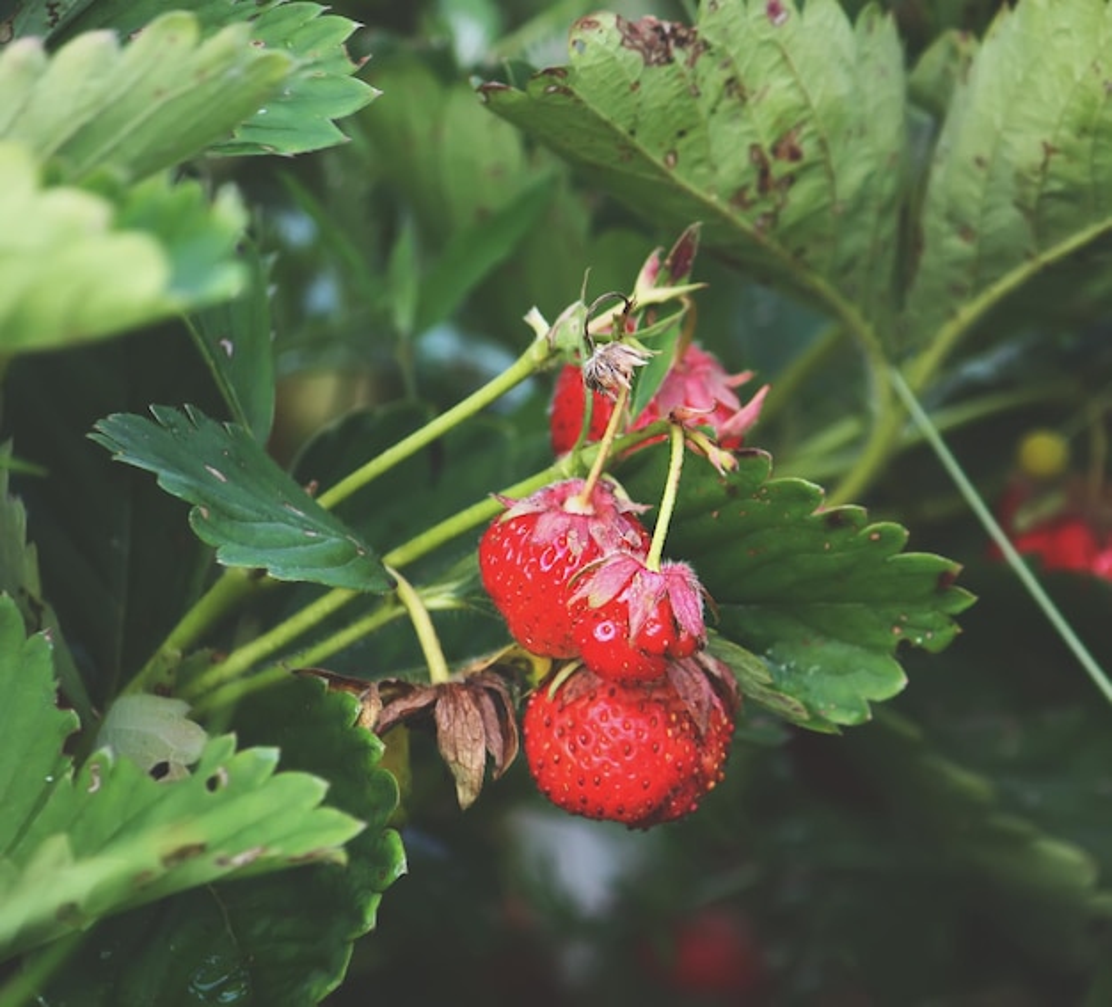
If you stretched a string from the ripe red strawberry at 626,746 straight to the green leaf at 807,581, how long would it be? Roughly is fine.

3 cm

